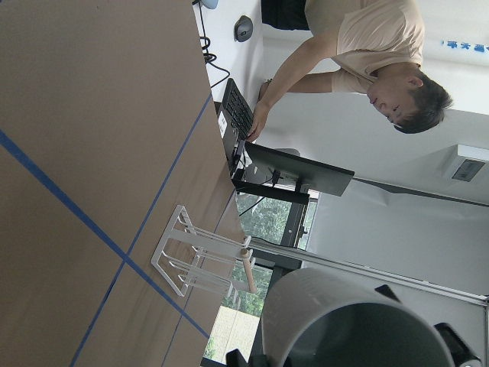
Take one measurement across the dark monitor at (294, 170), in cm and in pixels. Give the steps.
True size ≈ 31.2 cm
Edge pixels: (250, 158), (347, 185)
Size in pixels = sqrt((347 - 250)^2 + (185 - 158)^2) = 101 px
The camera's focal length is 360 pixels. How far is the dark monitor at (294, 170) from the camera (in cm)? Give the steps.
Depth = focal length * true size / size in pixels = 360 * 31.2 / 101 = 111.2 cm
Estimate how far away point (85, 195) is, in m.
0.454
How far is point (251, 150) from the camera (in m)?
1.036
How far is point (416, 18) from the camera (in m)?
1.172
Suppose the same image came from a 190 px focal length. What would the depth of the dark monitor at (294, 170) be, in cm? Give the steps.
Depth = focal length * true size / size in pixels = 190 * 31.2 / 101 = 58.7 cm
